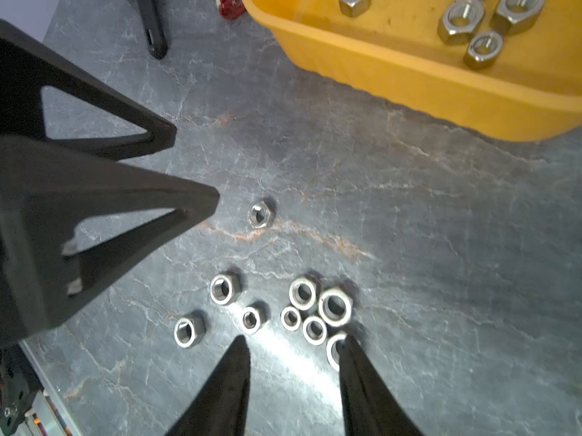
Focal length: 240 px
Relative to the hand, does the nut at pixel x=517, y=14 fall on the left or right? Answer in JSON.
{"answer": "right"}
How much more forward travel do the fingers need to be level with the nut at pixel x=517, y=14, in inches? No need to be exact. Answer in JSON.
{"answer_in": 5}
